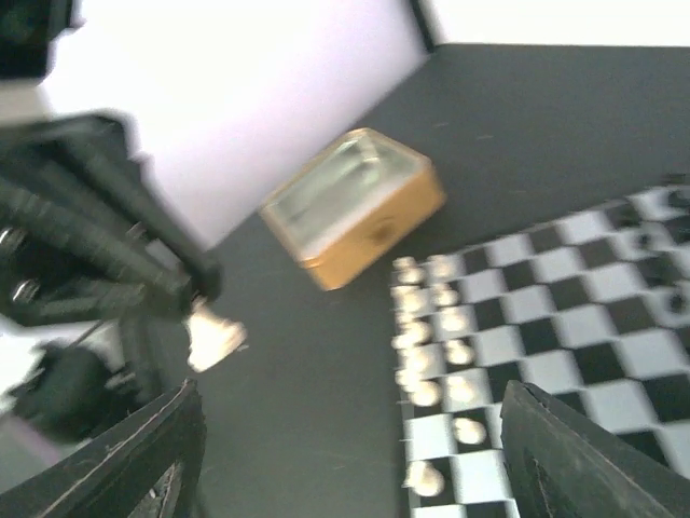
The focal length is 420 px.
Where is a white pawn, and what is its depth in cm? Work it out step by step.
Location: (425, 480)
Edge pixels: (408, 468), (441, 491)
Size in the image = √((441 - 408)² + (491 - 468)²) = 40 px
Actual size ≈ 2.7 cm
Distance from the camera = focal length × actual size / size in the image = 420 × 2.7 / 40 = 28.4 cm
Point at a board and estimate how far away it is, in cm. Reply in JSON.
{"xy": [571, 302], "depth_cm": 32.9}
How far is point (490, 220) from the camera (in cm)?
44.6
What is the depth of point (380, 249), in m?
0.493
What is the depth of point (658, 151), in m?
0.397
